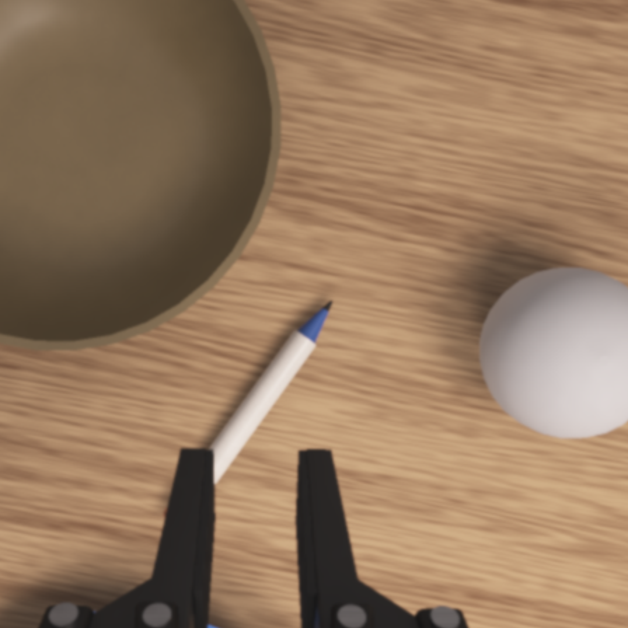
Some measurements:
Want to know: the pen or point (38,295), nearer the gripper tips? Answer in a sentence. That would be the pen.
If we only count the gripper's forward direction, how far is the ball from the fingertips? No need to be exact. Tell me briefly. 7cm in the pointing direction.
With depth held fixed, what translation aligns the gripper with the bowl at (55,129)? No need to be exact. Answer in a sentence. Move the gripper 7cm left and 4cm up.
Horizontal alignment with the ball requires moving which way, left or right? Tell me briefly. Right!
Can you tell which is nearer the fingertips, point (244,286) or point (20,478)? Answer in a sentence. Point (244,286) — that one's closer.
